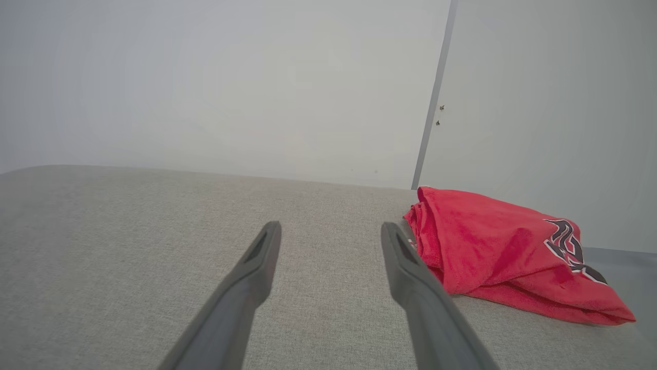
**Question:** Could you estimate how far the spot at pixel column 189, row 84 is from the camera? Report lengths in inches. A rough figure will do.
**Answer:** about 24 inches

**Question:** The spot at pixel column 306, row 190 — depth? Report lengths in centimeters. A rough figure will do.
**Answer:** about 42 centimeters

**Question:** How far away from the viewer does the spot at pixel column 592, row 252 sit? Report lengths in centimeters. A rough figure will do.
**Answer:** about 77 centimeters

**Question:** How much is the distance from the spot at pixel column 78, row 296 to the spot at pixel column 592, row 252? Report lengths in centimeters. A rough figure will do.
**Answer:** about 122 centimeters

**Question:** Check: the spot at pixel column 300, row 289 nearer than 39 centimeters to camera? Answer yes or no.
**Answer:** yes

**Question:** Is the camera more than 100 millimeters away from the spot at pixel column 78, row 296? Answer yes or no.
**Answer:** yes

